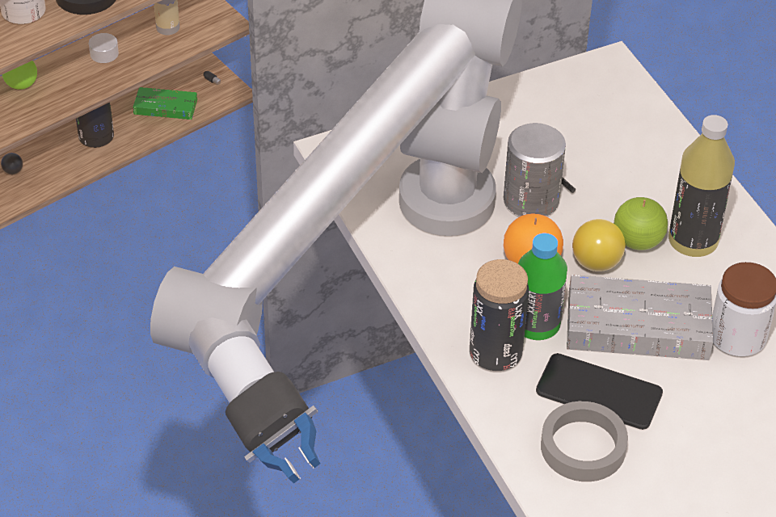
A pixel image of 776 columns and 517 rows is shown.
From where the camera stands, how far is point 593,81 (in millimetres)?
2691

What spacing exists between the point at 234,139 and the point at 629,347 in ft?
4.646

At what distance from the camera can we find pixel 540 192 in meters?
2.465

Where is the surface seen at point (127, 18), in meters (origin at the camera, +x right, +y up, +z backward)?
(-0.481, 0.443, -3.540)

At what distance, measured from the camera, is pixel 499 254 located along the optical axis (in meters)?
2.462

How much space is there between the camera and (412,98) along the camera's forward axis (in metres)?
2.315

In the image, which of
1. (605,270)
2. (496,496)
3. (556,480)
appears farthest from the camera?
(496,496)

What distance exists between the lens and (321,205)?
2.281 meters

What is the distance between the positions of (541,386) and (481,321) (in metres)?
0.114

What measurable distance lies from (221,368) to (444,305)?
0.342 metres

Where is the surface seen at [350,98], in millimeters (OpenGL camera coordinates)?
(-54, 230, -2746)

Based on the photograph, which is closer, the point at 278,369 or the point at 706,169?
the point at 706,169

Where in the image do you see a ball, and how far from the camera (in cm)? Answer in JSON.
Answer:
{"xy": [598, 245], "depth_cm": 239.6}

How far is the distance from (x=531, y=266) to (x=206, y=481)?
0.955 m

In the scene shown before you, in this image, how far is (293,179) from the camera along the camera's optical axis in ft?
7.524

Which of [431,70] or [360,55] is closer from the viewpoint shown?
[431,70]

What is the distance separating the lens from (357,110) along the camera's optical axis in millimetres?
2315

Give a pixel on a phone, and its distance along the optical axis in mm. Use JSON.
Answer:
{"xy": [600, 389], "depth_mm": 2301}

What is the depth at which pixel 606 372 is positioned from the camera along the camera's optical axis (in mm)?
2319
